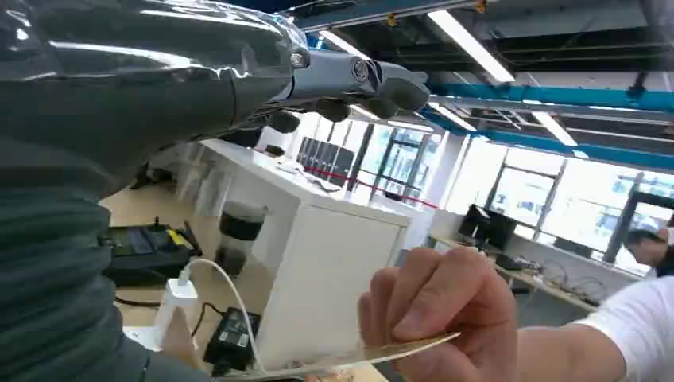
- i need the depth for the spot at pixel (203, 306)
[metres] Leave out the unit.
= 0.504
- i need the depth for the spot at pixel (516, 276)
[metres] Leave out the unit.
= 1.854
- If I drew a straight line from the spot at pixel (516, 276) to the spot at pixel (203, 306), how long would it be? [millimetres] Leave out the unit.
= 1801
